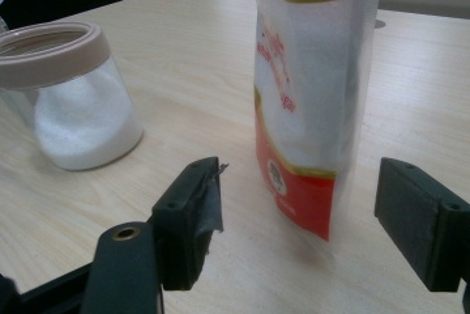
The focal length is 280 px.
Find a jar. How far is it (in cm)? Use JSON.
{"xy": [60, 87], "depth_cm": 18.6}
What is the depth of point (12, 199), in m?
0.214
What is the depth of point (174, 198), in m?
0.072
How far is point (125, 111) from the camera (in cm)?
23.4
